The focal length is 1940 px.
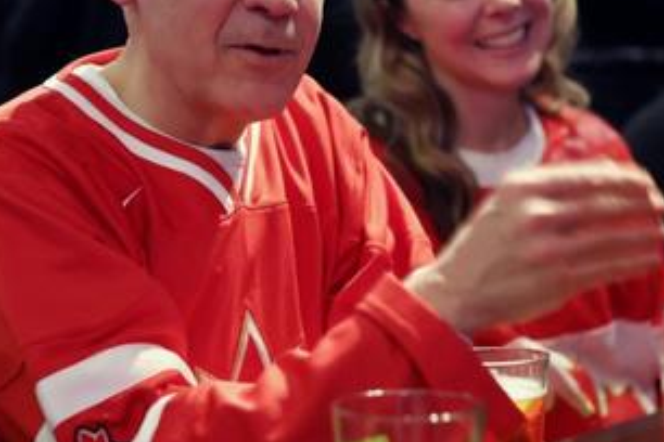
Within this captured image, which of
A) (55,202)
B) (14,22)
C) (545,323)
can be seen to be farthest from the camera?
(14,22)

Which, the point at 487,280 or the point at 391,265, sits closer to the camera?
the point at 487,280

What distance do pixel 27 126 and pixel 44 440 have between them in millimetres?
326

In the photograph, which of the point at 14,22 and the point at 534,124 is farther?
the point at 14,22

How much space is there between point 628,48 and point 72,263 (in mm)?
2792

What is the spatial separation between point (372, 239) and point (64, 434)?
0.56 metres

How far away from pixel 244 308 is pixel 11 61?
1.97 metres

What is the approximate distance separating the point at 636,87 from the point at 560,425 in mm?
1887

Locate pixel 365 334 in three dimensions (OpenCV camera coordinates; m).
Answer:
(0.03, 0.09, 1.53)

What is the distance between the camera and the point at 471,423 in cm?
131

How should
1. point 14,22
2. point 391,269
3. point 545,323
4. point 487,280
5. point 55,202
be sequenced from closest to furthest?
point 487,280 → point 55,202 → point 391,269 → point 545,323 → point 14,22

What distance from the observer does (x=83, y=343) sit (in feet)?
5.62

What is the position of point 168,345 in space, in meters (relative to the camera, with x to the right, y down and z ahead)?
(-0.15, 0.11, 1.73)

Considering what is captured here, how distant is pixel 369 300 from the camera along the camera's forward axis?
1.55 m

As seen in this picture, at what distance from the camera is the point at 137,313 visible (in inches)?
68.1

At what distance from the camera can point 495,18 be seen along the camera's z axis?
2947mm

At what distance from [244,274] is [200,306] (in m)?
0.06

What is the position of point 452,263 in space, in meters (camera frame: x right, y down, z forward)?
(0.09, 0.03, 1.53)

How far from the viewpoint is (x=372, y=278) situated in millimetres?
2111

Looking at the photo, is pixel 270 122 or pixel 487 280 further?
pixel 270 122

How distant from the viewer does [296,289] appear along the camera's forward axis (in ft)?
6.68

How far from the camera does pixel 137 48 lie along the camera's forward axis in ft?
6.61

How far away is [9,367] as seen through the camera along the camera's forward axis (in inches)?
69.1
